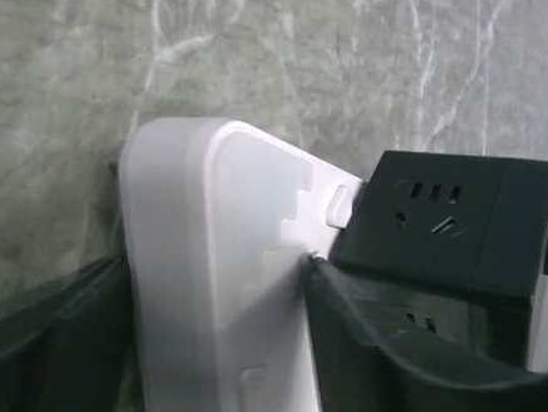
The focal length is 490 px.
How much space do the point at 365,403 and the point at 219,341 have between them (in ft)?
0.17

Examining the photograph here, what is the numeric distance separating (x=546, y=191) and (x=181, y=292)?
0.12 m

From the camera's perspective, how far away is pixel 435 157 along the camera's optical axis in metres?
0.18

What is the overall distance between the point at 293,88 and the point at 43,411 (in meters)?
0.17

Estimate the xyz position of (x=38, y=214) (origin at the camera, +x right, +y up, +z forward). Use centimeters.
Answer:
(-6.5, -0.2, 13.1)

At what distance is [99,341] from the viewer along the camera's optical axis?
0.11m

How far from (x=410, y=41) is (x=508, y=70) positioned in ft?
0.62

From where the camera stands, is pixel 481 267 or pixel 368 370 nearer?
pixel 368 370

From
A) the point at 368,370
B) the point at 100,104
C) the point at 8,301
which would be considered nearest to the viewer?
the point at 368,370

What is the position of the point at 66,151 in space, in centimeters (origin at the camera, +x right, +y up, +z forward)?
(-6.0, 1.6, 13.8)

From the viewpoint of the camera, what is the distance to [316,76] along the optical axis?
0.758 ft

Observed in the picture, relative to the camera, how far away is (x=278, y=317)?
0.14 meters

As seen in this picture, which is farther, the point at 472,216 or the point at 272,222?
the point at 472,216

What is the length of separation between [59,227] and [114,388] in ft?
0.15

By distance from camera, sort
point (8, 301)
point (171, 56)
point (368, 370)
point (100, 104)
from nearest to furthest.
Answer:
point (368, 370), point (8, 301), point (100, 104), point (171, 56)

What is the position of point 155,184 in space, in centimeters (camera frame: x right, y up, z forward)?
(-2.8, 0.5, 11.4)

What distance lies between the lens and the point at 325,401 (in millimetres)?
116

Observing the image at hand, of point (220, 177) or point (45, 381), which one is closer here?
point (45, 381)

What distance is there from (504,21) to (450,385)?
1.566ft

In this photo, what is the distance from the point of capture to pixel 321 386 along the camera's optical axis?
122mm

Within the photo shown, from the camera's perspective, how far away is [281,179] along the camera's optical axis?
0.445ft

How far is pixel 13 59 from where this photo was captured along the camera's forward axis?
0.13 m

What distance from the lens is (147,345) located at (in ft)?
0.42
